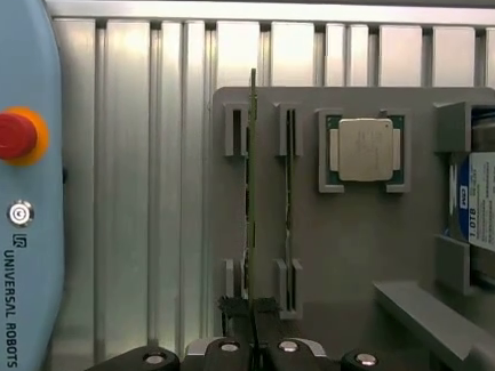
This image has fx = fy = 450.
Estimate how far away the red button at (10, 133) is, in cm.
26.4
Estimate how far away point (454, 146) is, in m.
0.299
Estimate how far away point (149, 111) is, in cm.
33.1
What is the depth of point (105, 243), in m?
0.330
